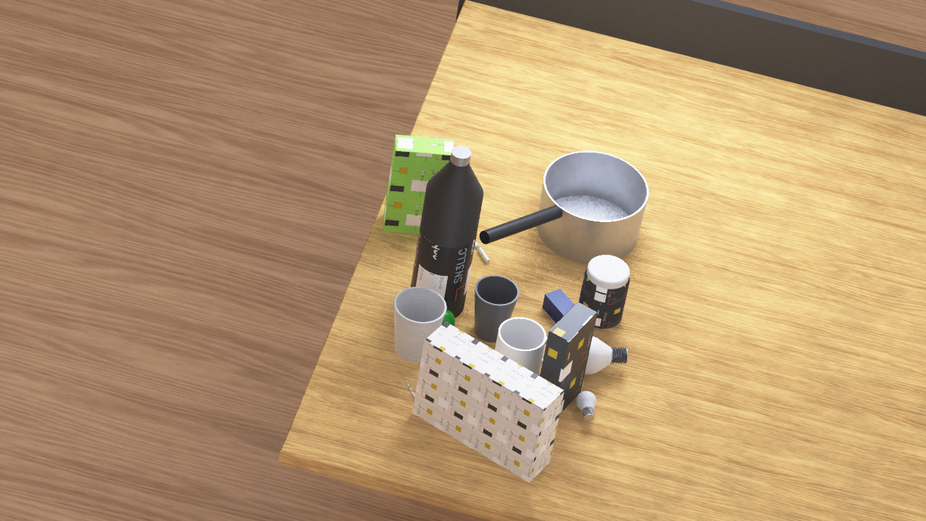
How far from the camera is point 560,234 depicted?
5351mm

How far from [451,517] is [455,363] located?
1.220 m

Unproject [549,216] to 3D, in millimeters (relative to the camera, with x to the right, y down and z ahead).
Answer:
(136, -69, 5300)

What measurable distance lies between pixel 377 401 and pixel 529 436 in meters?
0.269

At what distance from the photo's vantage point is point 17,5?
7.059 meters

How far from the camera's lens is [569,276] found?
5344 millimetres

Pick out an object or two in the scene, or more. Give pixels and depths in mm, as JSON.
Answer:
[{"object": "bulb", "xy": [587, 404], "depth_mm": 5101}]

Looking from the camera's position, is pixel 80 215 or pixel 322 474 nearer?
pixel 322 474

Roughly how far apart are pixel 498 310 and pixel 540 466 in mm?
280

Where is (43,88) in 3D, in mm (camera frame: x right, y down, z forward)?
(-856, -351, 6872)

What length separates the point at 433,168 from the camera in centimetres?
527.9

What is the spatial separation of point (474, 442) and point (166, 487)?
1.218m

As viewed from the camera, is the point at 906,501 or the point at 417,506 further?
the point at 417,506

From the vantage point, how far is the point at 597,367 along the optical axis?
5.154 metres

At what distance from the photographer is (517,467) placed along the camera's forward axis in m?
4.995

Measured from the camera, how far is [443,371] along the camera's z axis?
196.16 inches

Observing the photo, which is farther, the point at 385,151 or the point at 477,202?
the point at 385,151

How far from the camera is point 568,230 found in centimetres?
533.4
